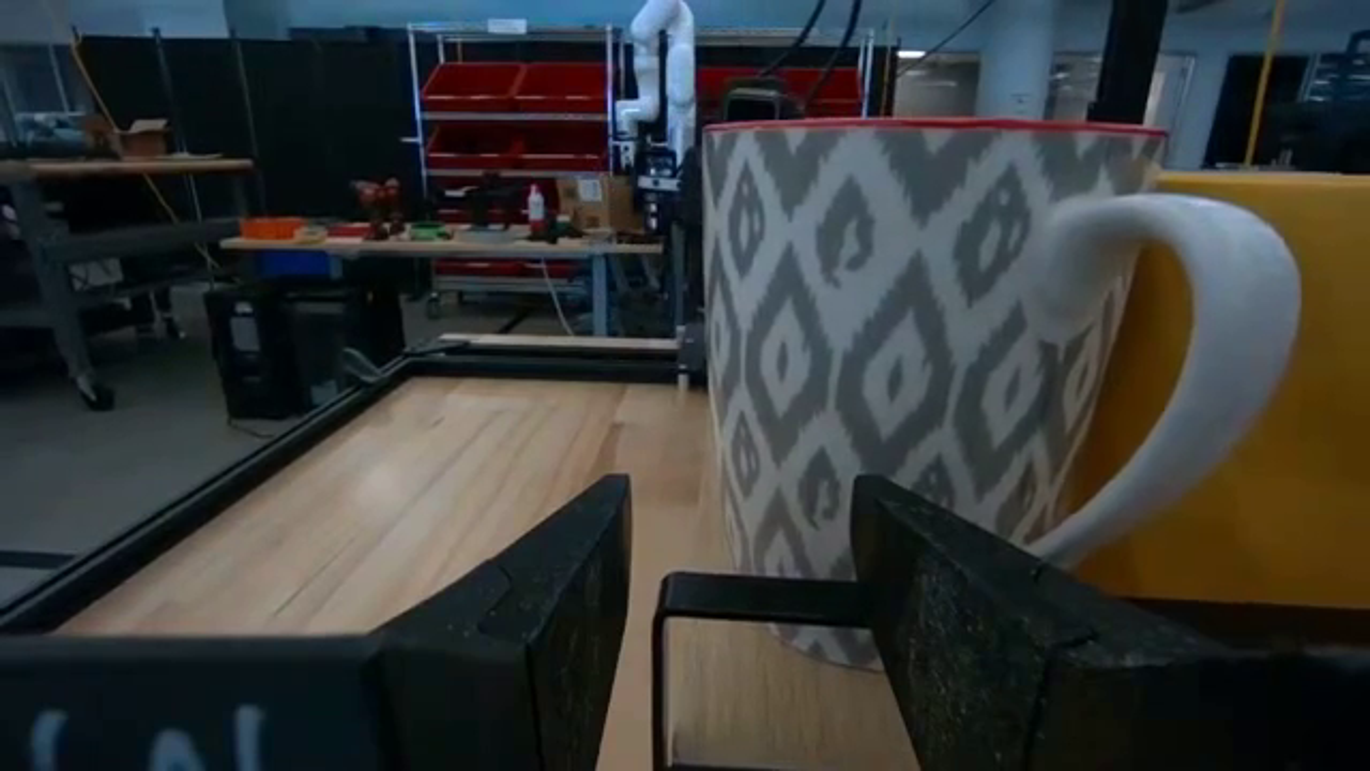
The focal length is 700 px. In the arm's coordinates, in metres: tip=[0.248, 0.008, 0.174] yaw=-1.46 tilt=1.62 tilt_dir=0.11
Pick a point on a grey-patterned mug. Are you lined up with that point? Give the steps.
Grey-patterned mug: pixel (921, 367)
Spot straight below the gripper: below the picture
Offset right in the picture ≈ 0.033 m
Offset up in the picture ≈ 0.026 m
Picture right, in the arm's axes = (cos(yaw), sin(yaw)) = (cos(-1.46), sin(-1.46)) = (0.111, -0.994)
Picture up, in the arm's axes = (-sin(yaw), cos(yaw)) = (0.994, 0.111)
Move = offset right × picture right + offset up × picture up = 0.033 × (0.111, -0.994) + 0.026 × (0.994, 0.111) = (0.030, -0.030) m
Target = tip + move = (0.248, 0.008) + (0.030, -0.030) = (0.278, -0.022) m
Distance to move = √(0.030² + (-0.030)²) = 0.042 m
Lined up (within 0.02 m)? 0.042 ≥ 0.02, so no
